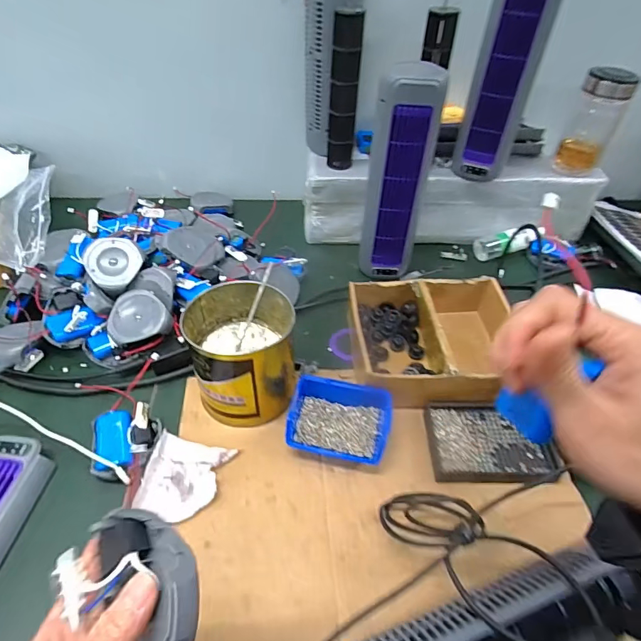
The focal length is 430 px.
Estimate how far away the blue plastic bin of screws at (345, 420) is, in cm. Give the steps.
Endpoints: (288, 410), (390, 430)
Physical span ≈ 12.0 cm
Span in the image = √((390 - 288)² + (430 - 410)²) = 104 px
Depth = focal length × physical span / span in the image = 430 × 12.0 / 104 = 49.6 cm
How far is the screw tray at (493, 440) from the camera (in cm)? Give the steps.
Endpoints: (429, 447), (555, 448)
Physical span ≈ 14.4 cm
Span in the image = √((555 - 429)² + (448 - 447)²) = 126 px
Depth = focal length × physical span / span in the image = 430 × 14.4 / 126 = 49.1 cm
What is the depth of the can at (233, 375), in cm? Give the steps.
Endpoints: (237, 280), (237, 427)
Physical span ≈ 17.3 cm
Span in the image = 427 - 280 = 147 px
Depth = focal length × physical span / span in the image = 430 × 17.3 / 147 = 50.6 cm
